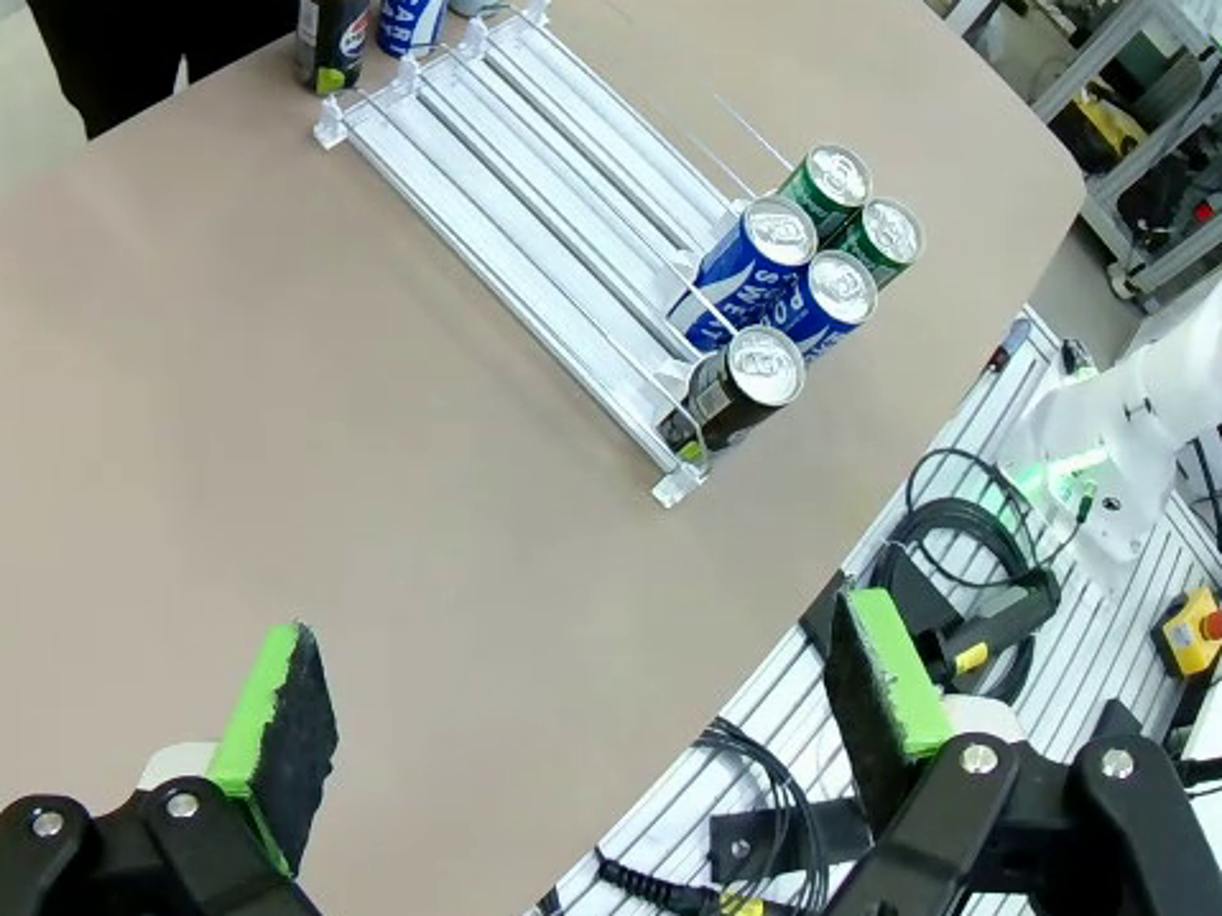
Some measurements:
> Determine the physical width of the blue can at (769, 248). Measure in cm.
5.2cm.
